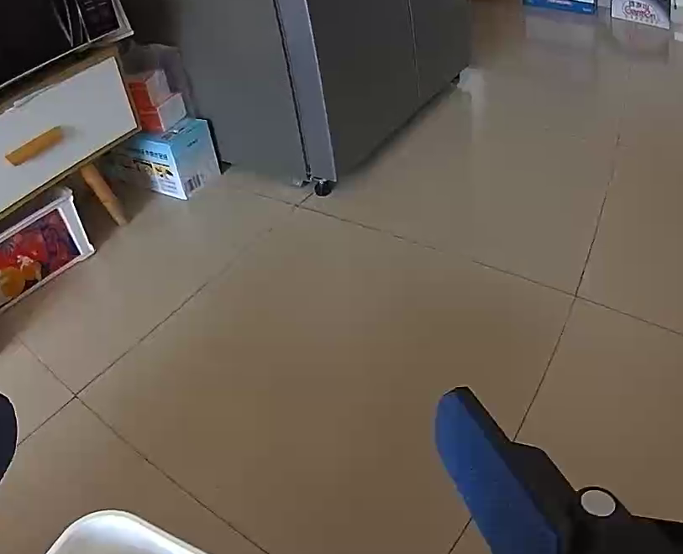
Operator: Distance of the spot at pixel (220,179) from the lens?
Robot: ~1.217 metres.
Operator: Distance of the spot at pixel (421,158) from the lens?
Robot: ~1.195 metres.
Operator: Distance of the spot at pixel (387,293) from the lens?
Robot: ~0.872 metres.
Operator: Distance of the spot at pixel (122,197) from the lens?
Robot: ~1.205 metres.
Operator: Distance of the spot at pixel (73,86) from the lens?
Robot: ~0.848 metres.
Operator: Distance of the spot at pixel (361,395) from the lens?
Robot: ~0.723 metres.
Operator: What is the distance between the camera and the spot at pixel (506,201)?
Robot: ~1.035 metres.
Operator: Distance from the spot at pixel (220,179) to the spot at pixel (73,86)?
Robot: ~0.444 metres.
